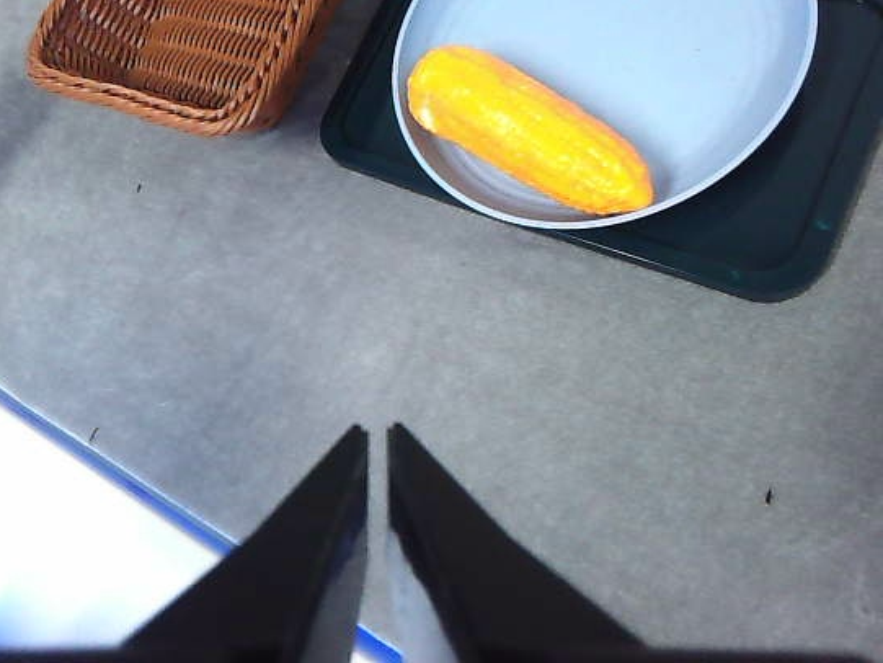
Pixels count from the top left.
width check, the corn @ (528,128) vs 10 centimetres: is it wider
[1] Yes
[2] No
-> 2
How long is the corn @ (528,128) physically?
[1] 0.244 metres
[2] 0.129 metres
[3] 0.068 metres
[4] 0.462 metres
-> 2
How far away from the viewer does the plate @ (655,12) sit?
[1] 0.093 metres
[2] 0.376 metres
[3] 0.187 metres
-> 2
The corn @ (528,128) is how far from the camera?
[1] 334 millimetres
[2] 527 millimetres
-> 1
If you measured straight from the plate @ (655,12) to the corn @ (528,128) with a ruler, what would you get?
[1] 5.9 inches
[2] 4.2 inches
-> 2
